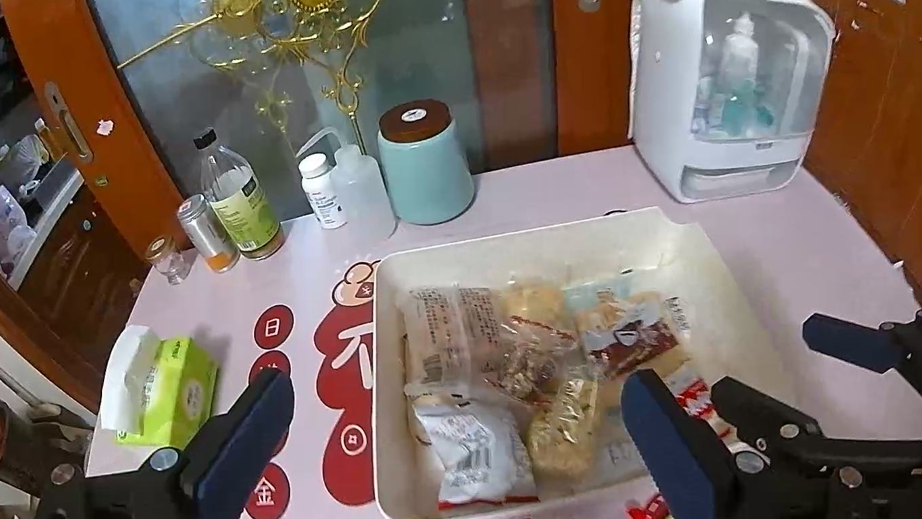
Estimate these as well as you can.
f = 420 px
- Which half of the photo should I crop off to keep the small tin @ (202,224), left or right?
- Right
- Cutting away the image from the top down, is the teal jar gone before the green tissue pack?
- Yes
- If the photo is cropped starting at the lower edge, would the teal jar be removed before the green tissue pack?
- No
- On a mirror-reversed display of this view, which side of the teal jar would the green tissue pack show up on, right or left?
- Right
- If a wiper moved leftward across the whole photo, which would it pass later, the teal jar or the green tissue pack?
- The green tissue pack
